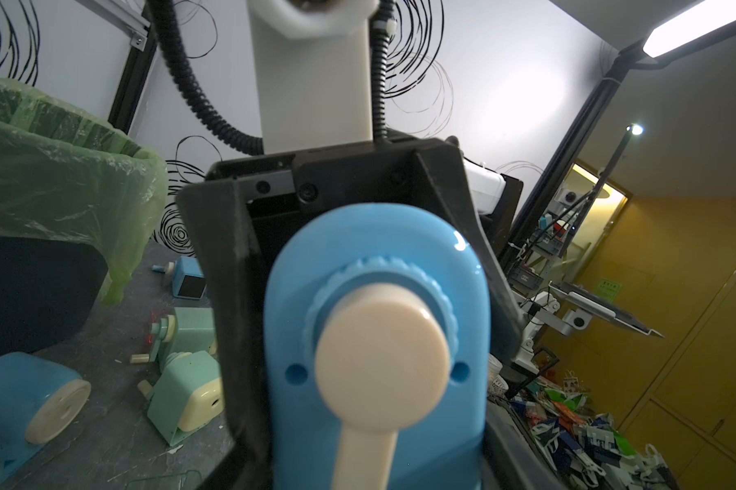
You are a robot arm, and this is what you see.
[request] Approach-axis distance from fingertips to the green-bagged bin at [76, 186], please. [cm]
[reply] approximately 20.5 cm
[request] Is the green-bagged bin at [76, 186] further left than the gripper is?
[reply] yes
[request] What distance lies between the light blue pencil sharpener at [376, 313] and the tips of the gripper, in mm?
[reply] approximately 55 mm
